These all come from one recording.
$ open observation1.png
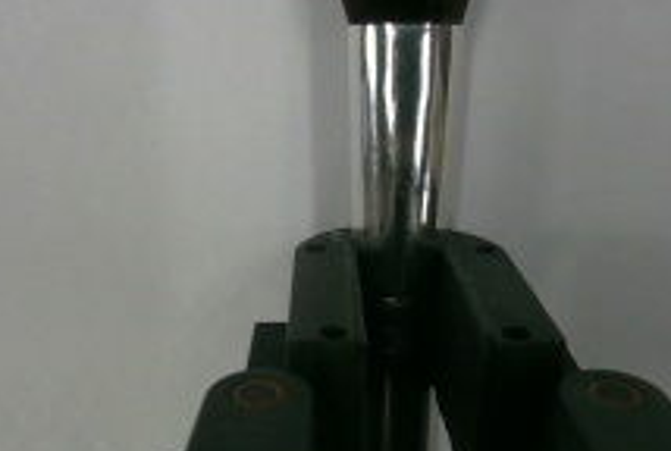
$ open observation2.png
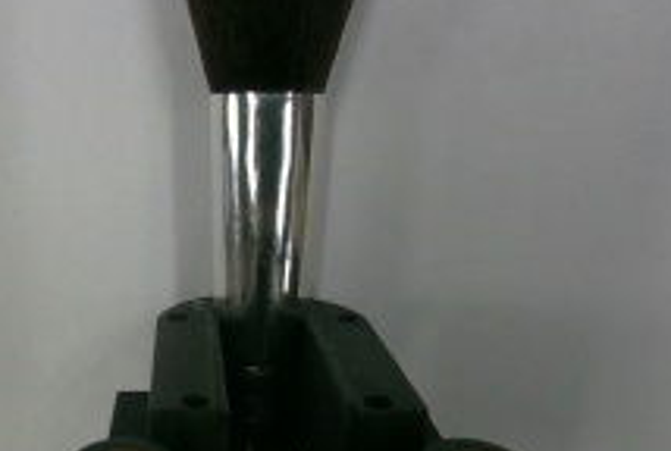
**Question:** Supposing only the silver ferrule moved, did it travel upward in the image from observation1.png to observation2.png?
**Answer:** No

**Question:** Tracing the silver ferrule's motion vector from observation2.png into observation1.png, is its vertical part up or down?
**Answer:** Up

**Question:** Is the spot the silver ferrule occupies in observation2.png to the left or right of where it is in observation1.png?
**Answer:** Left

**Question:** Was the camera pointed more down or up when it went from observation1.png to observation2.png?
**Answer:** Up

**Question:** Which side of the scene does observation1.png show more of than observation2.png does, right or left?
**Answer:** Left

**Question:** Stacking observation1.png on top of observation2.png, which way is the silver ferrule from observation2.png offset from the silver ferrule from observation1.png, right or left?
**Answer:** Left

